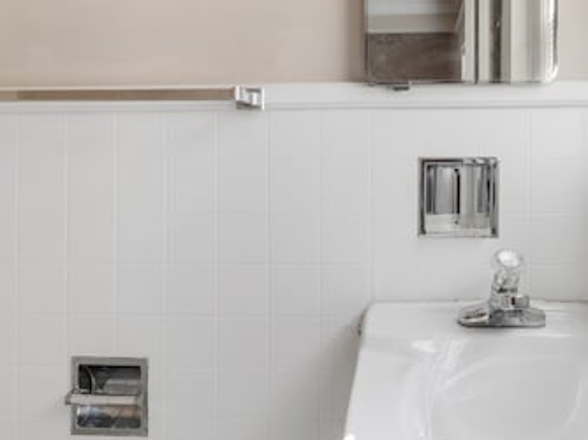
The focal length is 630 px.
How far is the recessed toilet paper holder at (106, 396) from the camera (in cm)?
120.5
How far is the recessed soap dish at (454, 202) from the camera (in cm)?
117.4
